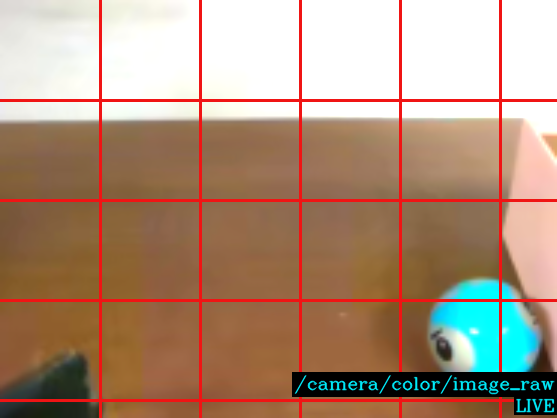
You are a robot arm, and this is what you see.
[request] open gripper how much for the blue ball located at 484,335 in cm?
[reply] 6.0 centimeters
